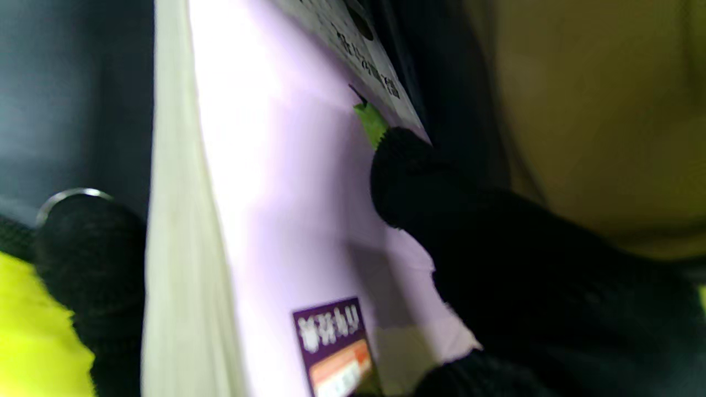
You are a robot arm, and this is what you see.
| the spot at (621, 342) observed depth (centimetres) | 4.7 |
| the spot at (621, 359) depth (centimetres) | 4.6 |
| the spot at (617, 355) to the spot at (613, 321) straight line (centimetres) | 0.5 |
| distance camera to the spot at (619, 316) (centimetres) | 4.7 |
